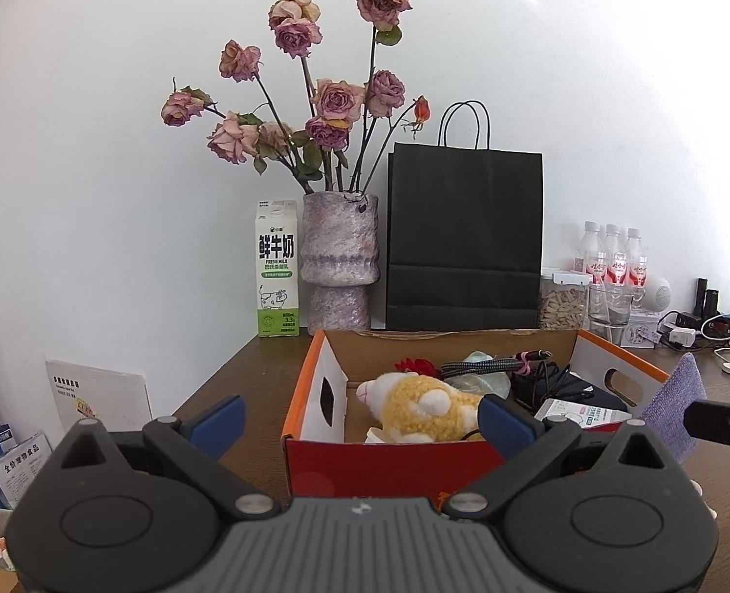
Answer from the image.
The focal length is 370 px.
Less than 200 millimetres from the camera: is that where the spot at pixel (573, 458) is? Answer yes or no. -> Yes
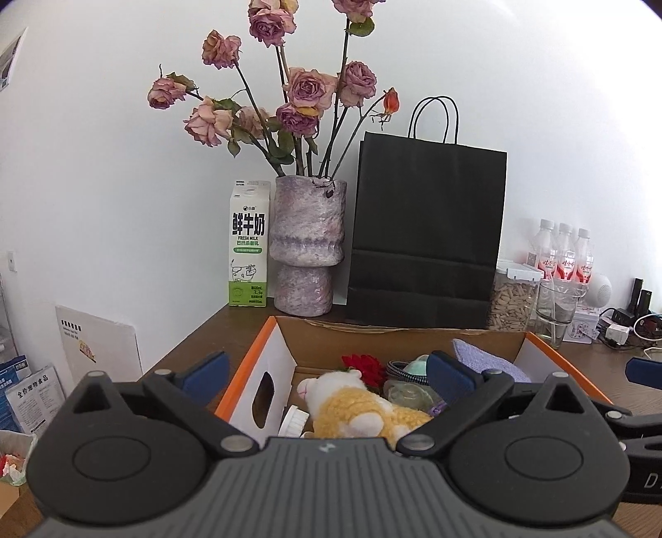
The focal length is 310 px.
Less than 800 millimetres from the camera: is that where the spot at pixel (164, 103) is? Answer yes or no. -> Yes
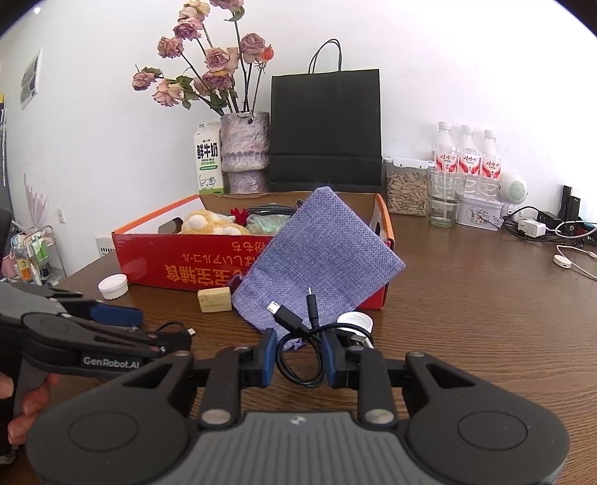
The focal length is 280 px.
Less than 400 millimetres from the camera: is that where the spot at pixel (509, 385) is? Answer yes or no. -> Yes
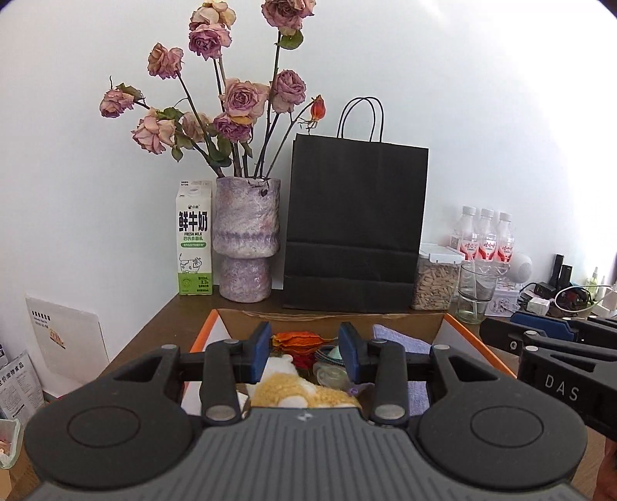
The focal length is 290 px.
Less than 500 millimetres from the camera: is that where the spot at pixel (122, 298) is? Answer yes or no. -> No
